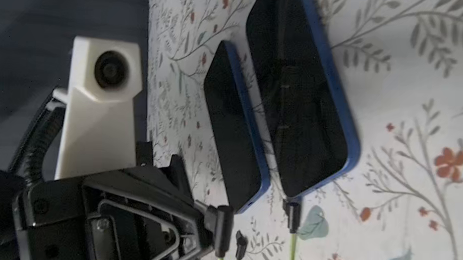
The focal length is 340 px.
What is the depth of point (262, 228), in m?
0.28
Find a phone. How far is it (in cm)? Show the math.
Pixel: (243, 163)
Edges: (217, 47), (252, 203)
Apparent size = sqrt((252 - 217)^2 + (203 - 47)^2) = 160 px
True size: about 15.3 cm
Distance from the camera = focal length * true size / apparent size = 340 * 15.3 / 160 = 32.5 cm
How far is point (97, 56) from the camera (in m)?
0.18
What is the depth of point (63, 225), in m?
0.18
